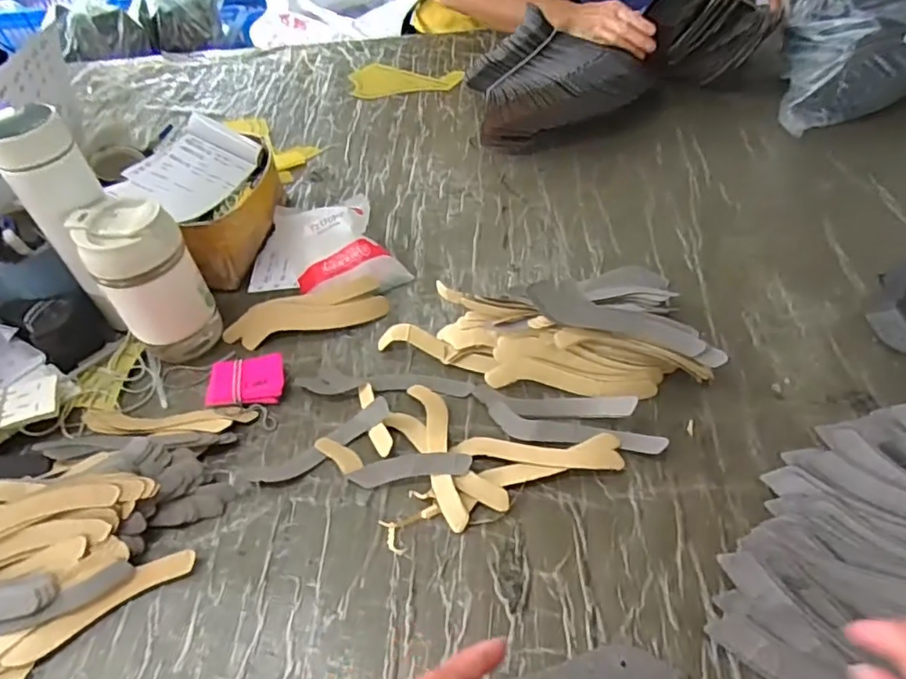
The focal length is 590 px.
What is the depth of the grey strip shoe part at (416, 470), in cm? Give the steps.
Opposite edges: (346, 478), (471, 459)
Real size: about 10.4 cm
Apparent size = sqrt((471 - 346)^2 + (478 - 459)^2) = 126 px
Distance from the camera = focal length * real size / apparent size = 590 * 10.4 / 126 = 48.7 cm
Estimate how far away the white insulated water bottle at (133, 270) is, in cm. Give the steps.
Opposite edges: (106, 197), (196, 357)
Real size: about 17.8 cm
Apparent size = sqrt((196 - 106)^2 + (357 - 197)^2) = 184 px
Distance from the camera = focal length * real size / apparent size = 590 * 17.8 / 184 = 57.1 cm
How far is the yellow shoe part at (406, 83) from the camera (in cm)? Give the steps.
Opposite edges: (351, 84), (463, 71)
Real size: about 18.7 cm
Apparent size = sqrt((463 - 351)^2 + (84 - 71)^2) = 113 px
Distance from the camera = focal length * real size / apparent size = 590 * 18.7 / 113 = 97.6 cm
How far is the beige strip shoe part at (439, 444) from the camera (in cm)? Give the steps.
Opposite edges: (424, 387), (460, 532)
Real size: about 12.8 cm
Apparent size = sqrt((460 - 424)^2 + (532 - 387)^2) = 149 px
Distance from the camera = focal length * real size / apparent size = 590 * 12.8 / 149 = 50.7 cm
